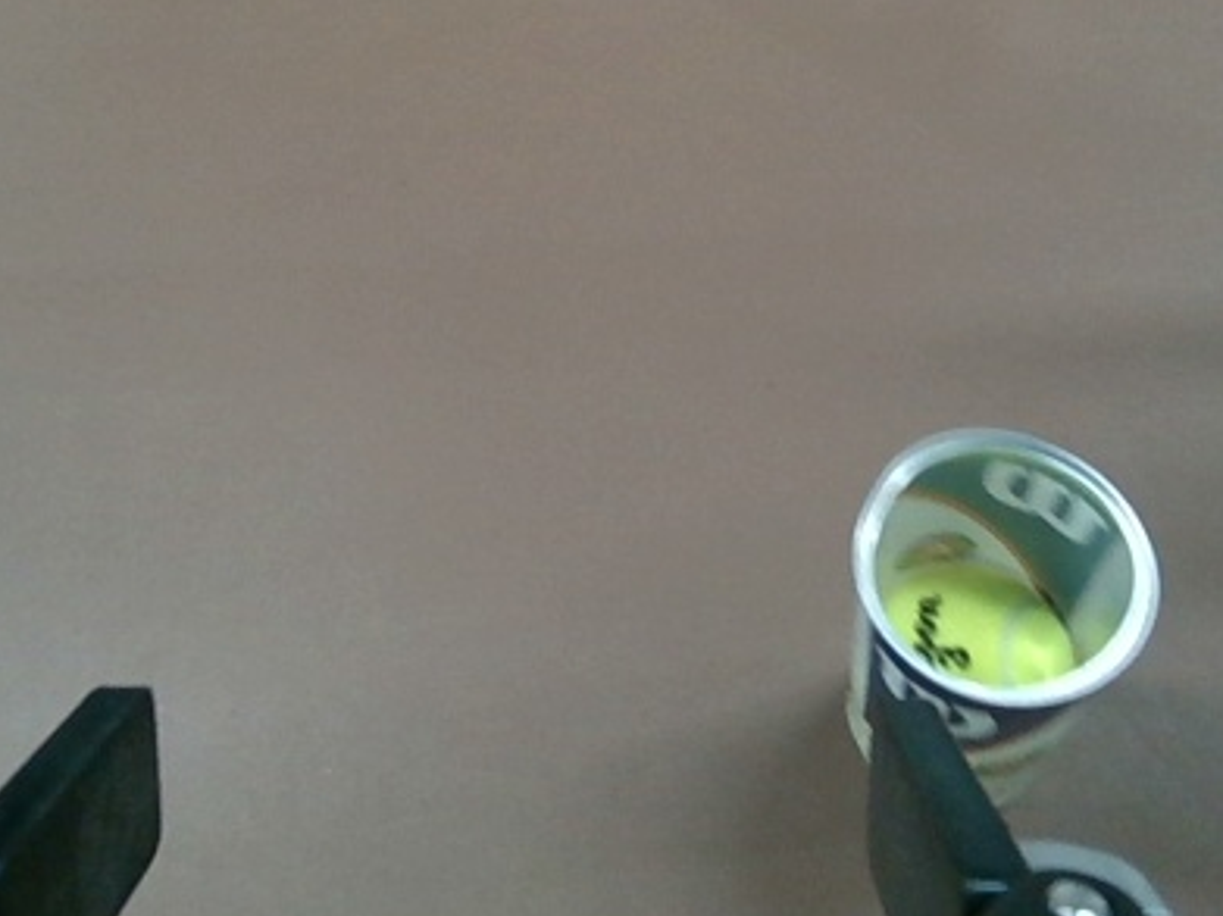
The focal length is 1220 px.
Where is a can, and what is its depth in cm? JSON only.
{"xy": [989, 498], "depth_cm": 35.0}
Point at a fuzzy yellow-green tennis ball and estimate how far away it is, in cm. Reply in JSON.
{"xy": [980, 623], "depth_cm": 35.0}
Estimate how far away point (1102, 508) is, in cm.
32.8
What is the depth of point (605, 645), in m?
0.538
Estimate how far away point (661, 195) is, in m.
0.659
